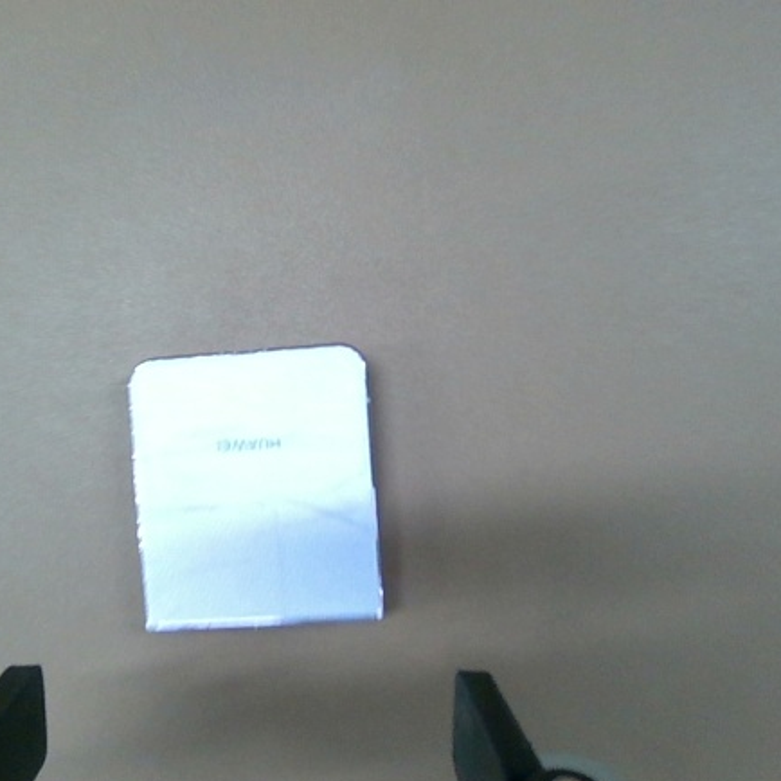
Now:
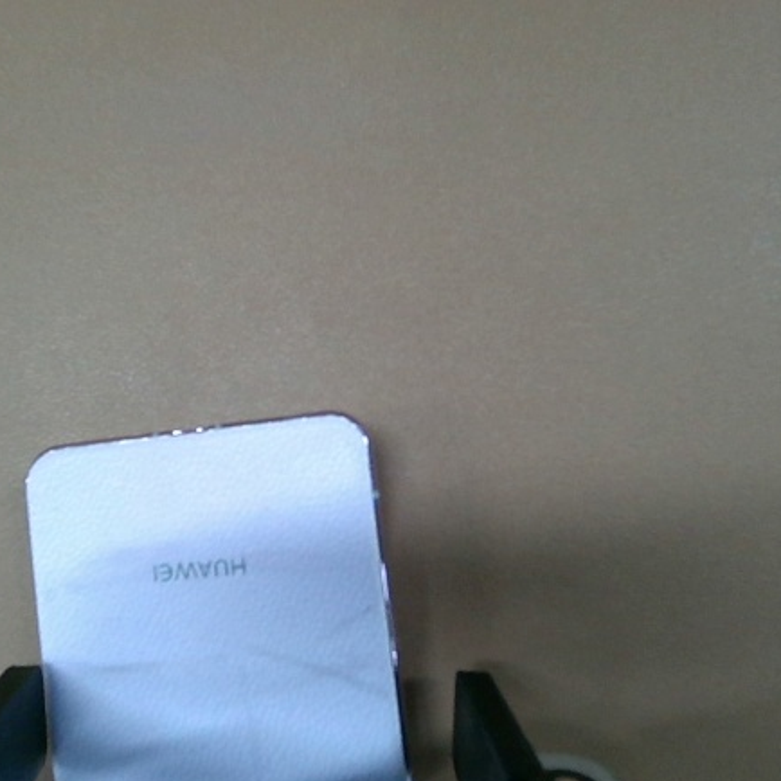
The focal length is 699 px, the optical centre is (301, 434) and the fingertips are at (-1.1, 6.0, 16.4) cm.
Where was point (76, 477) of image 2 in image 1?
[165, 380]
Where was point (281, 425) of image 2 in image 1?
[307, 351]
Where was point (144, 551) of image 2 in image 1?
[212, 431]
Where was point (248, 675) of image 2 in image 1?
[278, 515]
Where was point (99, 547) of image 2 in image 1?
[182, 428]
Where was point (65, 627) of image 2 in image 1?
[157, 480]
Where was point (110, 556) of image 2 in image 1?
[189, 434]
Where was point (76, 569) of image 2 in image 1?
[165, 442]
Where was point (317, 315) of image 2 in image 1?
[332, 277]
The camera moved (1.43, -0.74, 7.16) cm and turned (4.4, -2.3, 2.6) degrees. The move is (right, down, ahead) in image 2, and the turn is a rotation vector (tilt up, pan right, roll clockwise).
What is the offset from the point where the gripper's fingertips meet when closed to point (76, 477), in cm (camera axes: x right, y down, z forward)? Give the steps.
Match in image 1: (165, 380)
Lens distortion: small
Without the rotation = (165, 380) rotated by (-4.4, 2.3, -2.6) degrees = (193, 439)
Disparity in x = 193 - 76 = 117 px
Pixels from centre = 193 - 301 = -108 px
Depth = (focal length · move right - pixels from centre · move ahead) / disparity = (699 · 1.43 - (-108) · 7.16) / 117 = (999.57 - (-773.28)) / 117 = 1772.85 / 117 = 15.2 cm
Right of the camera = (x - centre x) · depth / focal length = (76 - 301) · 15.2 / 699 = -4.9 cm
Down from the camera = (y - centre y) · depth / focal length = (477 - 434) · 15.2 / 699 = 0.9 cm
From the fingertips = (right, down, depth) - fingertips = (-4.9, 0.9, 15.2) - (-1.1, 6.0, 16.4) = (-3.8, -5.1, -1.2) cm
Would closing now pinch that exact spot? no
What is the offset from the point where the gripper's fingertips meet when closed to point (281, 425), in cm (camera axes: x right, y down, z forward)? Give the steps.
Match in image 1: (307, 351)
Lens distortion: small
Without the rotation = (307, 351) rotated by (-4.4, 2.3, -2.6) degrees = (332, 404)
Disparity in x = 332 - 281 = 51 px
Pixels from centre = 332 - 301 = 31 px
Depth = (focal length · move right - pixels from centre · move ahead) / disparity = (699 · 1.43 - 31 · 7.16) / 51 = (999.57 - 221.96) / 51 = 777.61 / 51 = 15.2 cm
Right of the camera = (x - centre x) · depth / focal length = (281 - 301) · 15.2 / 699 = -0.4 cm
Down from the camera = (y - centre y) · depth / focal length = (425 - 434) · 15.2 / 699 = -0.2 cm
From the fingertips = (right, down, depth) - fingertips = (-0.4, -0.2, 15.2) - (-1.1, 6.0, 16.4) = (0.7, -6.2, -1.2) cm
Would closing now pinch that exact spot? no
